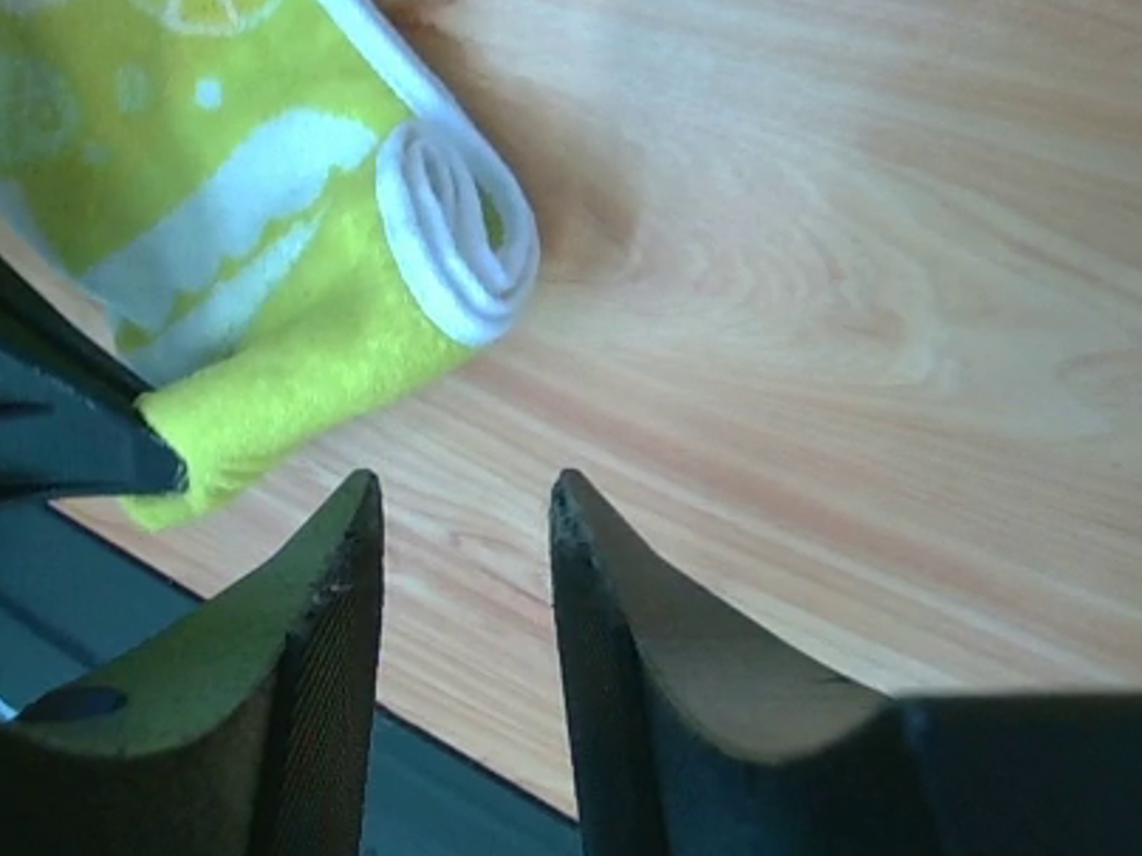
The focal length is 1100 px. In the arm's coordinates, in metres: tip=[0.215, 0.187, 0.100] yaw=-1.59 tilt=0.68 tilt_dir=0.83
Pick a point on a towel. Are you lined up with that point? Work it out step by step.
Towel: at (134, 43)
Where the gripper would land, going straight down: (699, 286)
Offset right in the image ≈ -0.135 m
Offset up in the image ≈ 0.037 m
Image right, in the arm's axes = (cos(yaw), sin(yaw)) = (cos(-1.59), sin(-1.59)) = (-0.019, -1.000)
Image up, in the arm's axes = (-sin(yaw), cos(yaw)) = (1.000, -0.019)
Move = offset right × image right + offset up × image up = -0.135 × (-0.019, -1.000) + 0.037 × (1.000, -0.019) = (0.040, 0.134) m
New position = tip + move = (0.215, 0.187) + (0.040, 0.134) = (0.255, 0.321) m
Distance to move = √(0.040² + 0.134²) = 0.140 m
Lined up (within 0.02 m)? 0.140 ≥ 0.02, so no
